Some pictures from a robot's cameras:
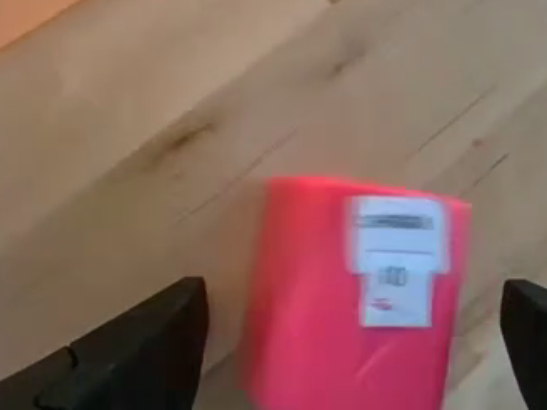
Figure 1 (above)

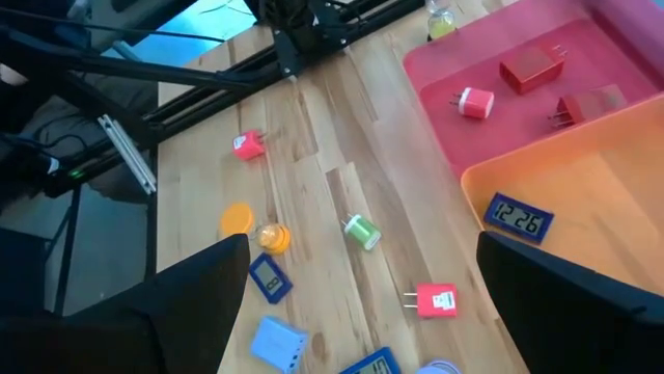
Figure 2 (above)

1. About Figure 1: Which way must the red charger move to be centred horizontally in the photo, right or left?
left
